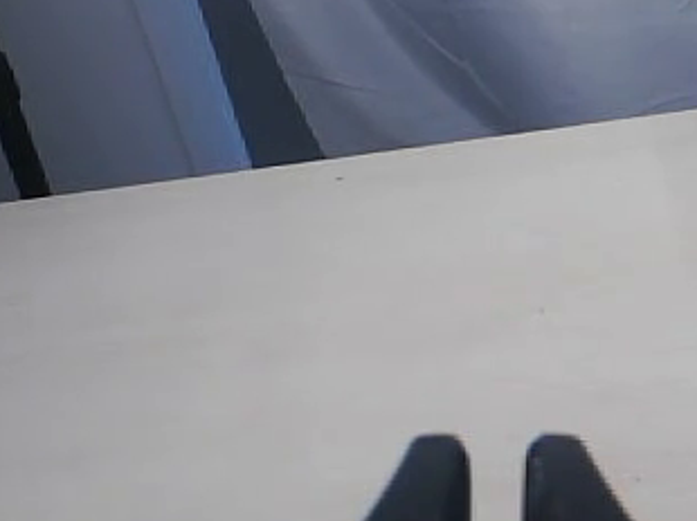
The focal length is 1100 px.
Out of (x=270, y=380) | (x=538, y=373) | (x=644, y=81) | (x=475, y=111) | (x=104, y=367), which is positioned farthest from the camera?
(x=475, y=111)

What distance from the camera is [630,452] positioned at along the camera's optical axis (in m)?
0.411

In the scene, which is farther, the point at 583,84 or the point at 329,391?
the point at 583,84

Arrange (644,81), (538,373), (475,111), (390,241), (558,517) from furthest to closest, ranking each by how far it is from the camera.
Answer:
(475,111)
(644,81)
(390,241)
(538,373)
(558,517)

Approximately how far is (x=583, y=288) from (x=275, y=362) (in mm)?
149

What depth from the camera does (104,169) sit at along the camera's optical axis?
1.139 metres

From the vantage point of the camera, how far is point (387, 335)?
52.5cm

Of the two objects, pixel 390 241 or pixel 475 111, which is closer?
pixel 390 241

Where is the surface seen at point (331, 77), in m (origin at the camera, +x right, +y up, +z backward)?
(-0.015, 0.161, -0.975)

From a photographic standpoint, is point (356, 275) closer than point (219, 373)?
No

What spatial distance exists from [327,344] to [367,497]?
0.374ft

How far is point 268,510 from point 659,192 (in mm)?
277

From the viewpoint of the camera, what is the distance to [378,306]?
0.549 meters

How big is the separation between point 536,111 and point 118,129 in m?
0.429

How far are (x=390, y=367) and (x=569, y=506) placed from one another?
406mm

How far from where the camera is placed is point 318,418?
1.578 feet

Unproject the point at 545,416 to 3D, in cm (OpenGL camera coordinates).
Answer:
(7.9, -6.3, -44.3)

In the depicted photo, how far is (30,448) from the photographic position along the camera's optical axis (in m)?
0.519

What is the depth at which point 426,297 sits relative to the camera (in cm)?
54.6

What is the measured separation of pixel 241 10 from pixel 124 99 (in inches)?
6.71

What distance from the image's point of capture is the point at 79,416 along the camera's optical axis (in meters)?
0.532

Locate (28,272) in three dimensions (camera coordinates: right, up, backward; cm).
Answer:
(-18.6, -0.7, -68.3)

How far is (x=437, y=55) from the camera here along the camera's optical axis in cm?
92.0
